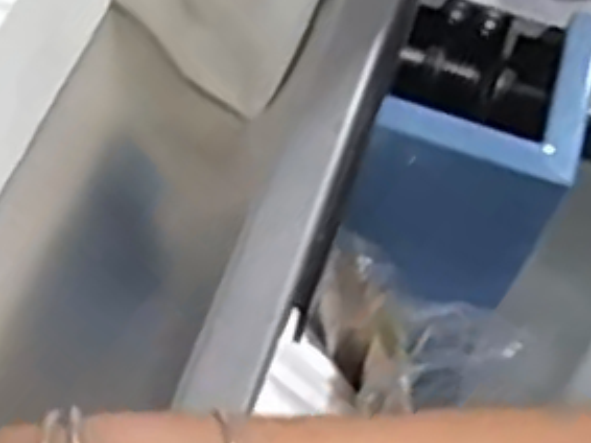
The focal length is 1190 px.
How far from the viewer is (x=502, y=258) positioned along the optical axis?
0.819 m

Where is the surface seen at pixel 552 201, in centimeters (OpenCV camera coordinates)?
(16.6, -1.3, 79.4)

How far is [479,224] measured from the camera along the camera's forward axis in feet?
2.665

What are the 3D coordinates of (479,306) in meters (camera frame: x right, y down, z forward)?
(0.125, 0.057, 0.833)

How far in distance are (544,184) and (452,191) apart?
0.193ft

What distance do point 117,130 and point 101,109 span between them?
0.019 metres

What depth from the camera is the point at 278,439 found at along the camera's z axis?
1.281ft

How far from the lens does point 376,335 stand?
830mm

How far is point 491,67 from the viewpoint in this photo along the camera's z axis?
0.911 m

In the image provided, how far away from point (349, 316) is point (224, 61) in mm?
261

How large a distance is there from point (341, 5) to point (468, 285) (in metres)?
0.237

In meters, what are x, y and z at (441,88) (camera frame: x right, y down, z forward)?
(0.112, -0.102, 0.931)

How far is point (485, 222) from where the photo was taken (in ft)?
2.661

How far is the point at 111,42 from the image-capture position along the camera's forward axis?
2.372ft

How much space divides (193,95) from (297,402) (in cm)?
28.4

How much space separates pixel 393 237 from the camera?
32.62 inches

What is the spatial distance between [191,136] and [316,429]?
0.339 meters

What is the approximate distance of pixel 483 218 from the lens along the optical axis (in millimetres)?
810
